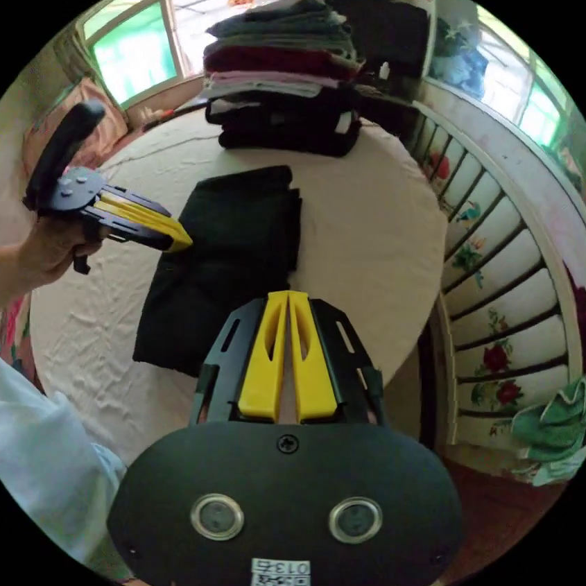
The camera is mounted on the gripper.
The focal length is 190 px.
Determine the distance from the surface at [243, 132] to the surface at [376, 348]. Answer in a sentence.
The distance separating the surface at [243, 132] and the surface at [376, 348] is roughly 47.8 centimeters.
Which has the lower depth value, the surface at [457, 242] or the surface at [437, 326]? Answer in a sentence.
Of the surface at [457, 242] and the surface at [437, 326], the camera is closer to the surface at [457, 242].
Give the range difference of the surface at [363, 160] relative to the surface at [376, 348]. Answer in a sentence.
The depth of the surface at [363, 160] minus the depth of the surface at [376, 348] comes out to 14.7 centimeters.
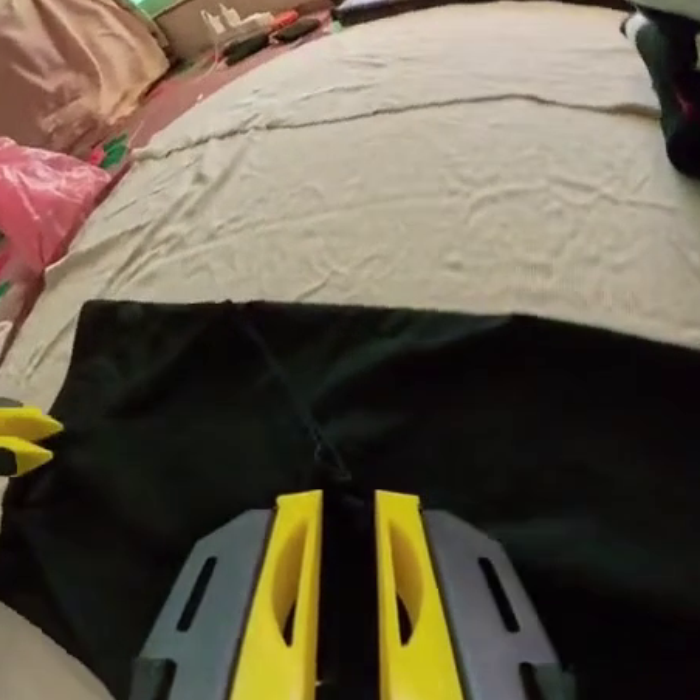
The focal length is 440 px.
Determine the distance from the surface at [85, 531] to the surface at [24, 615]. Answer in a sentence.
The distance separating the surface at [85, 531] and the surface at [24, 615] is roughly 10.0 centimeters.
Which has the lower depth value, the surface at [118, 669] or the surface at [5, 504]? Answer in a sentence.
Of the surface at [118, 669] and the surface at [5, 504], the camera is closer to the surface at [118, 669].
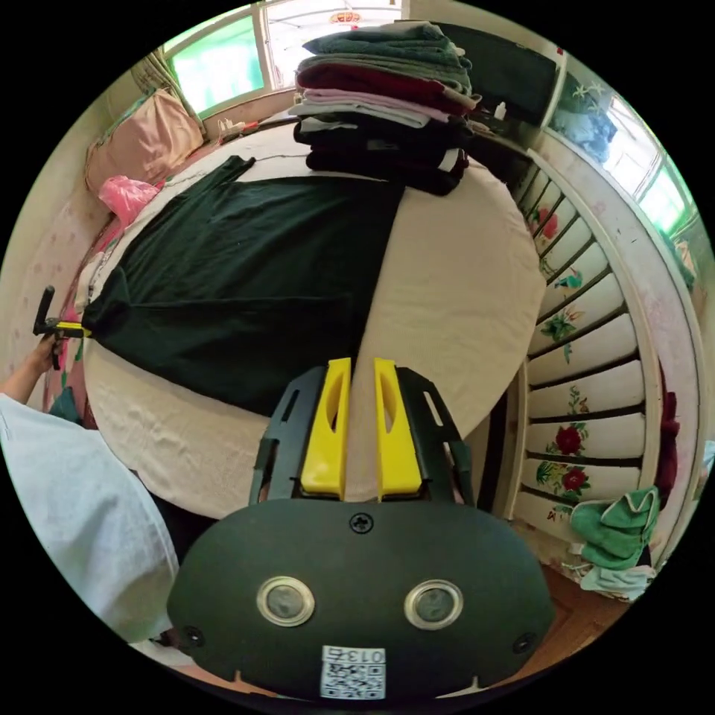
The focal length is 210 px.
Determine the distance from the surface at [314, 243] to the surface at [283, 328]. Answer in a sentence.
The distance separating the surface at [314, 243] and the surface at [283, 328] is roughly 13.2 centimeters.
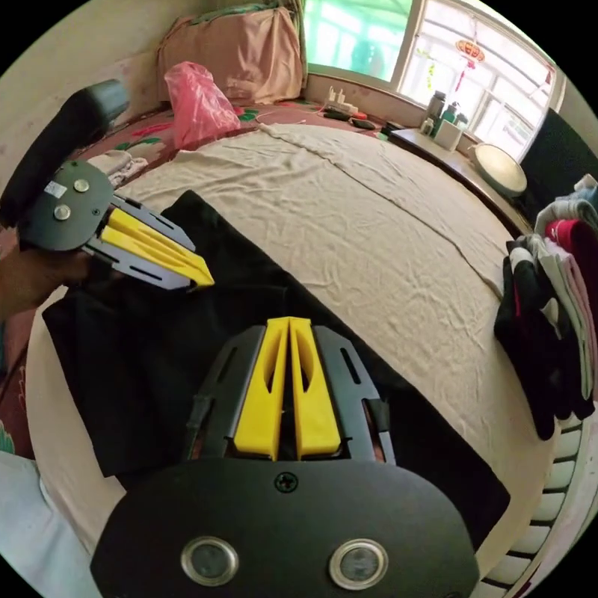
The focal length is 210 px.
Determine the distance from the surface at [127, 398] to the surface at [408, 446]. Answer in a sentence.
The distance separating the surface at [127, 398] and the surface at [408, 446] is roughly 28.5 centimeters.
